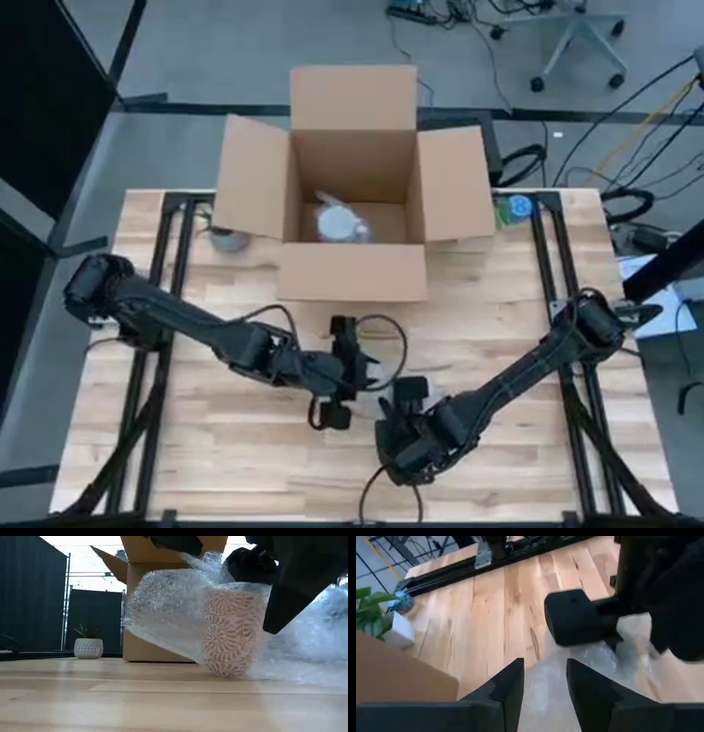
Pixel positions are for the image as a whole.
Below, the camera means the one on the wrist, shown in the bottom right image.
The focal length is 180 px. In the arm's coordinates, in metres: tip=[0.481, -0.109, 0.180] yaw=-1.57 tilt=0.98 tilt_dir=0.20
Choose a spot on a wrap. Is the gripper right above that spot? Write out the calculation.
Wrap: pixel (543, 694)
Where the gripper would land: (574, 718)
Error right in the image: about -0.043 m
Error up in the image: about 0.036 m
Image right, in the arm's axes = (cos(yaw), sin(yaw)) = (cos(-1.57), sin(-1.57)) = (0.001, -1.000)
Image up, in the arm's axes = (-sin(yaw), cos(yaw)) = (1.000, 0.001)
Move = error right * image right + error up * image up = -0.043 * (0.001, -1.000) + 0.036 * (1.000, 0.001) = (0.036, 0.043) m
Goal = tip + move = (0.481, -0.109) + (0.036, 0.043) = (0.517, -0.066) m
Length of the move = sqrt(0.036^2 + 0.043^2) = 0.056 m
Lined up (within 0.02 m)? 0.056 >= 0.02, so no
